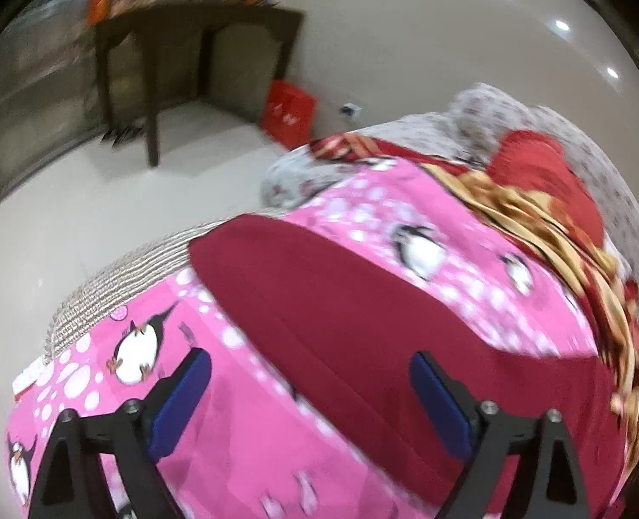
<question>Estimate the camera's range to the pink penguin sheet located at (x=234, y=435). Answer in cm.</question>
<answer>About 10.0 centimetres.</answer>
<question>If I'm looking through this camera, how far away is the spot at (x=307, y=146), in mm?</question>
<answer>About 360 millimetres.</answer>
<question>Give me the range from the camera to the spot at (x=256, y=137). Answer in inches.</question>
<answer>About 53.6 inches.</answer>
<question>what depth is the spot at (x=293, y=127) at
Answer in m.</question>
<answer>About 1.229 metres.</answer>
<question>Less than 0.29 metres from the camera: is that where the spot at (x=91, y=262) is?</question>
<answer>No.</answer>
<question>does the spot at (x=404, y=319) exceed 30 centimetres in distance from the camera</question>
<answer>No.</answer>
